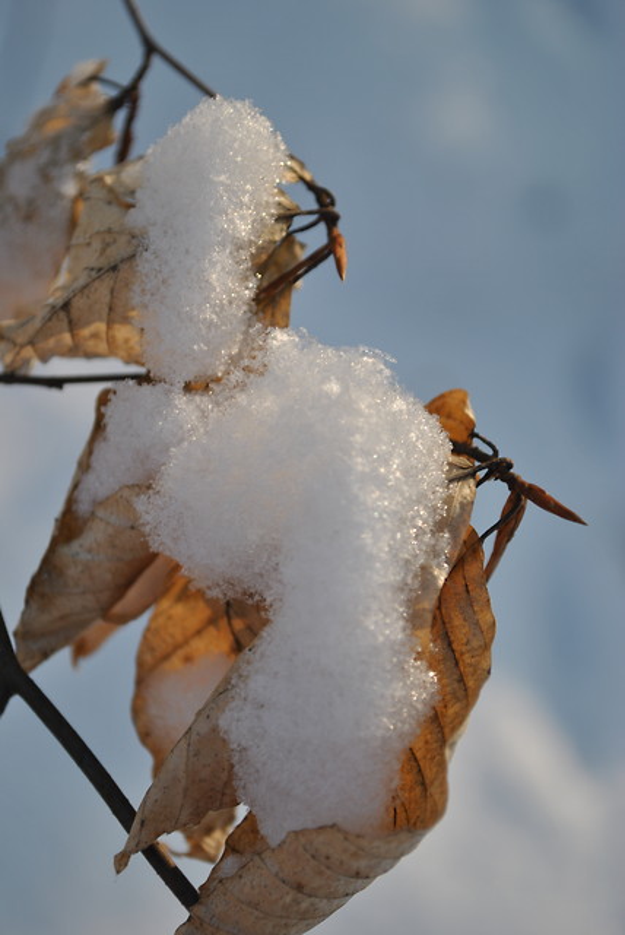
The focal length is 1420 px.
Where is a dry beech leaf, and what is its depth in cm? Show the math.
Position in the image: (208, 747)
Opposite edges: (116, 861), (470, 506)
Span in the image = sqrt((470 - 116)^2 + (861 - 506)^2) = 501 px
Real span: about 5.7 cm
Depth = focal length * real span / span in the image = 1420 * 5.7 / 501 = 16.2 cm
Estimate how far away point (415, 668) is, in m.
0.16
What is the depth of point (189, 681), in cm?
20.9
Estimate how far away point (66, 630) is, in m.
0.19
